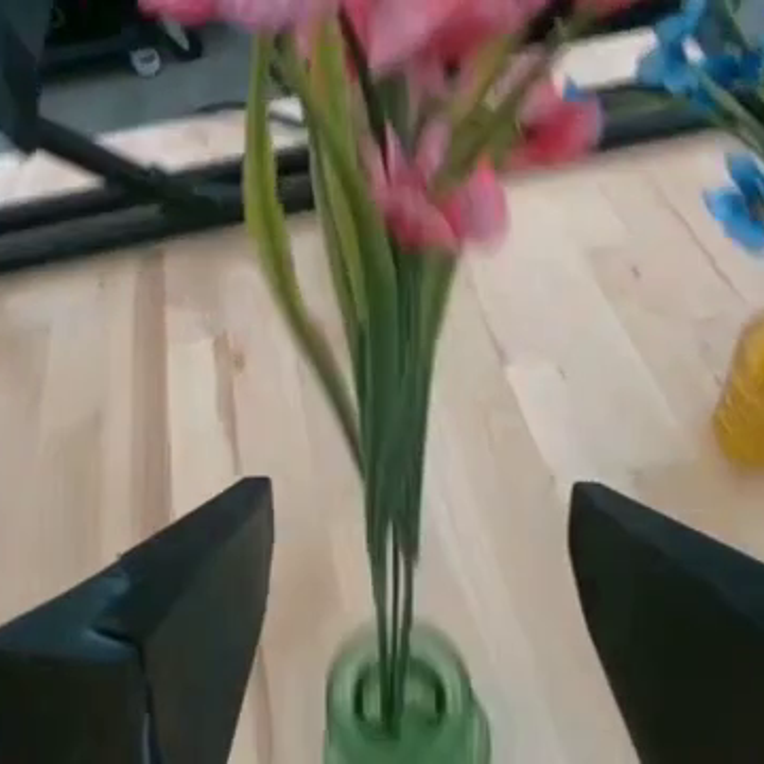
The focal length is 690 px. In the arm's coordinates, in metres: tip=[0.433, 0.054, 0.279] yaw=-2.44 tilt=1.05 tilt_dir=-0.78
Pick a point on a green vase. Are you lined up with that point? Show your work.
Green vase: pixel (402, 712)
Where the gripper would land if lowered straight down: (466, 732)
Error right in the image: about -0.020 m
Error up in the image: about 0.007 m
Image right, in the arm's axes = (cos(yaw), sin(yaw)) = (cos(-2.44), sin(-2.44)) = (-0.764, -0.645)
Image up, in the arm's axes = (-sin(yaw), cos(yaw)) = (0.645, -0.764)
Move = error right * image right + error up * image up = -0.020 * (-0.764, -0.645) + 0.007 * (0.645, -0.764) = (0.020, 0.008) m
Target = tip + move = (0.433, 0.054) + (0.020, 0.008) = (0.453, 0.062) m
Distance to move = sqrt(0.020^2 + 0.008^2) = 0.022 m
Lined up (within 0.02 m)? 0.022 >= 0.02, so no
